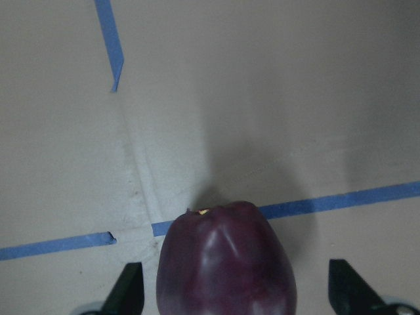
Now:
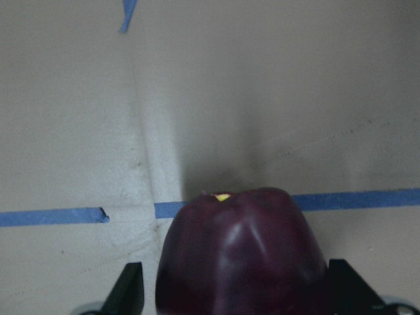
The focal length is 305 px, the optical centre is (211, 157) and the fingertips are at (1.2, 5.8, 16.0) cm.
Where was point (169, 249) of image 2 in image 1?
[164, 257]
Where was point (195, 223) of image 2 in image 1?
[182, 234]
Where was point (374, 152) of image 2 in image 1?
[322, 165]
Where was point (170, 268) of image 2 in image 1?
[165, 271]
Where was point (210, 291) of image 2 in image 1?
[195, 285]
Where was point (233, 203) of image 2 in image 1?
[210, 215]
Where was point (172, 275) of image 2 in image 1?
[166, 277]
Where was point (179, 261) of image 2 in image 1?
[171, 265]
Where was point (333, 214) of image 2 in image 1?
[298, 218]
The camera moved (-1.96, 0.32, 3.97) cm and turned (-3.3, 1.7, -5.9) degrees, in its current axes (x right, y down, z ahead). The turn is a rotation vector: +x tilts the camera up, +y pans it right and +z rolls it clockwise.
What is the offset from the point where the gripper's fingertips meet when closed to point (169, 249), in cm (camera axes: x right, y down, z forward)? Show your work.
Same point in image 1: (164, 257)
Lens distortion: small
With the camera's turn undone = (164, 257) rotated by (3.3, -1.7, 5.9) degrees = (147, 233)
Disparity in x = 147 - 169 = -22 px
Pixels from centre = 147 - 211 = -64 px
Depth = (focal length · move right - pixels from centre · move ahead) / disparity = (305 · (-1.96) - (-64) · 3.97) / (-22) = (-597.8 - (-254.08)) / (-22) = -343.72 / (-22) = 15.6 cm
Right of the camera = (x - centre x) · depth / focal length = (169 - 211) · 15.6 / 305 = -2.1 cm
Down from the camera = (y - centre y) · depth / focal length = (249 - 157) · 15.6 / 305 = 4.7 cm
From the fingertips = (right, down, depth) - fingertips = (-2.1, 4.7, 15.6) - (1.2, 5.8, 16.0) = (-3.3, -1.1, -0.4) cm
If I closed now, would that point be between the fingertips? maybe
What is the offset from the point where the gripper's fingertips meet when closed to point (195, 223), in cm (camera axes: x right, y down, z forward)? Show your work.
Same point in image 1: (182, 234)
Lens distortion: small
With the camera's turn undone = (182, 234) rotated by (3.3, -1.7, 5.9) degrees = (166, 212)
Disparity in x = 166 - 195 = -29 px
Pixels from centre = 166 - 211 = -45 px
Depth = (focal length · move right - pixels from centre · move ahead) / disparity = (305 · (-1.96) - (-45) · 3.97) / (-29) = (-597.8 - (-178.65)) / (-29) = -419.15 / (-29) = 14.5 cm
Right of the camera = (x - centre x) · depth / focal length = (195 - 211) · 14.5 / 305 = -0.8 cm
Down from the camera = (y - centre y) · depth / focal length = (223 - 157) · 14.5 / 305 = 3.1 cm
From the fingertips = (right, down, depth) - fingertips = (-0.8, 3.1, 14.5) - (1.2, 5.8, 16.0) = (-2.0, -2.7, -1.5) cm
If I closed now, would that point be between the fingertips? no
